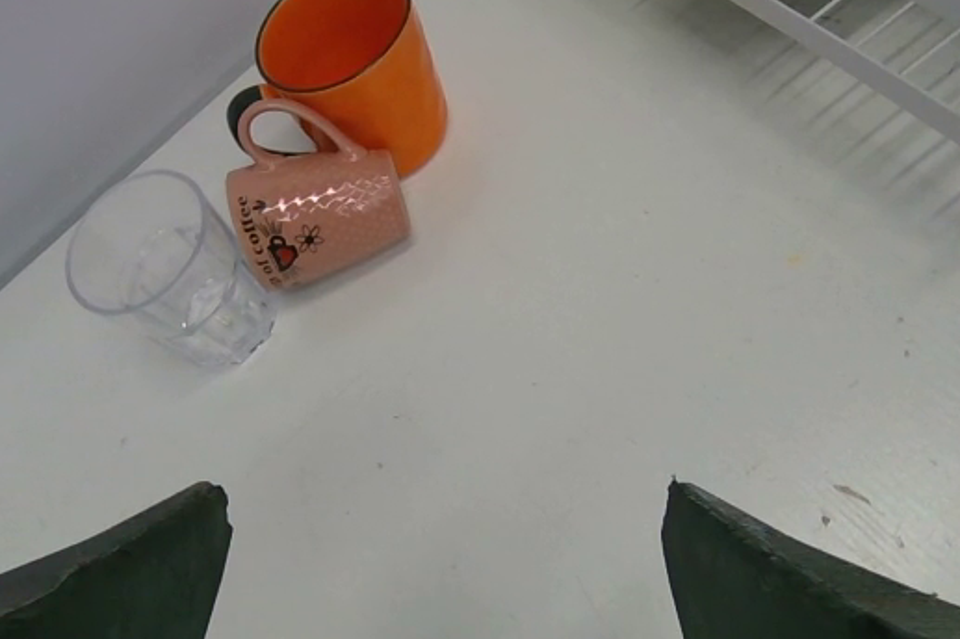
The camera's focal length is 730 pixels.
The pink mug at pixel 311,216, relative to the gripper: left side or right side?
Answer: left
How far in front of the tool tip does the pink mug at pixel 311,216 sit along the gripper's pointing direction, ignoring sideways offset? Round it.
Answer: 9 inches
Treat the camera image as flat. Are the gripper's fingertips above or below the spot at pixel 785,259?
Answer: below
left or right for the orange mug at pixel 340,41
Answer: left
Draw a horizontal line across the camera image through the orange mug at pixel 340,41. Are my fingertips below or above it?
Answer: below
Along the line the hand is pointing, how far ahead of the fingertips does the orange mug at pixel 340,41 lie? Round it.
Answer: 14 inches
